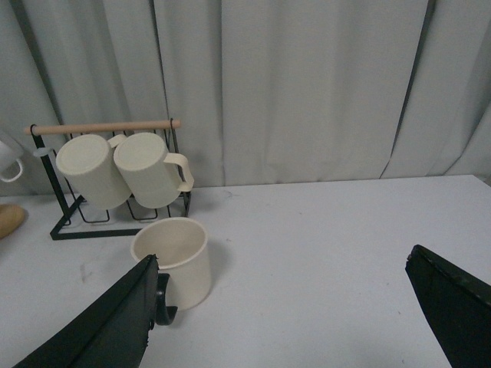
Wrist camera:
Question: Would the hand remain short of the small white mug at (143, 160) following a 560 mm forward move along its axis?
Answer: no

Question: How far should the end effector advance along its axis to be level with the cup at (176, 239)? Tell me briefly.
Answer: About 264 mm.

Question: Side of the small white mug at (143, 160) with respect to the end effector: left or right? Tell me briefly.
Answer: Confirmed: left.

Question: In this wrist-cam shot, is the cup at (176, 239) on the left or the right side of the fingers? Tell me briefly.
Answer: Left!

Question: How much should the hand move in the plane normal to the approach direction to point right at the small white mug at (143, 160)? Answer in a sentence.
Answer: You'd move 151 mm to the left and 110 mm down.

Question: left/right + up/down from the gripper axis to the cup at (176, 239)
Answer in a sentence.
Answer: In the gripper's frame, pointing the fingers straight at the cup at (176, 239) calls for a shift of 108 mm to the left and 213 mm down.

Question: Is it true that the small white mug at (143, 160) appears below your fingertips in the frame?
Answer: No.

